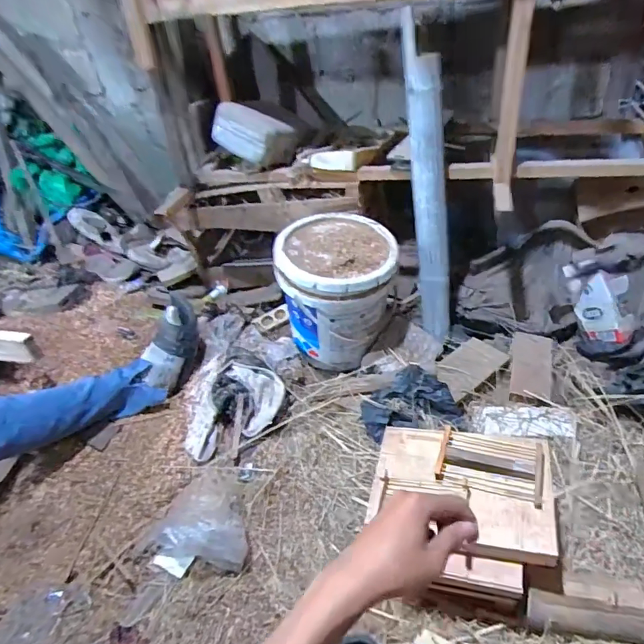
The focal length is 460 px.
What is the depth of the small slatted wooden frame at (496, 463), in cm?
78.2
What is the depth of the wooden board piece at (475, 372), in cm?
118.7
